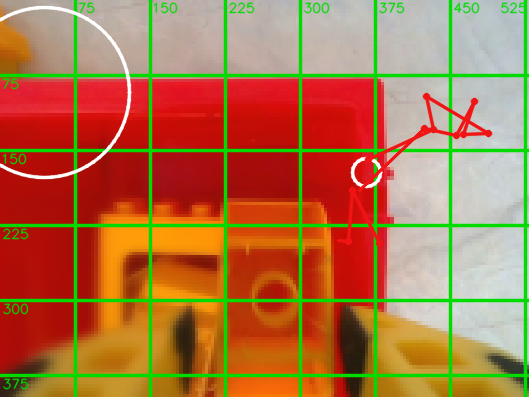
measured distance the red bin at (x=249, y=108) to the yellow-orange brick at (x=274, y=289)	5.7 cm
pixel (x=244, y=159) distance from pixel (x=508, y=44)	15.4 cm
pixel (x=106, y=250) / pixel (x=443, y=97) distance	18.1 cm
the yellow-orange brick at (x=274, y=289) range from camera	10.5 cm
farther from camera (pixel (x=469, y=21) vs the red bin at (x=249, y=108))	pixel (x=469, y=21)
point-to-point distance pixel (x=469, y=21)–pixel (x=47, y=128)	20.2 cm
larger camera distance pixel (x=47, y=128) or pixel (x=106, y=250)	pixel (x=106, y=250)
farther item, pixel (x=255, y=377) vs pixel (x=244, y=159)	pixel (x=244, y=159)
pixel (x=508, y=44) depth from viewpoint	17.2 cm
